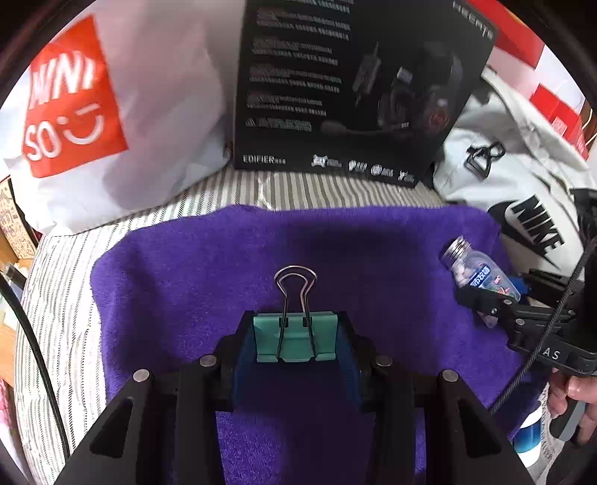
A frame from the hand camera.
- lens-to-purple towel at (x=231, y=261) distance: 0.132 m
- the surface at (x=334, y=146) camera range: 0.189 m
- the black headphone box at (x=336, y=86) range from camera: 0.138 m
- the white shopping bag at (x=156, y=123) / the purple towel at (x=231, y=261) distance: 0.097 m
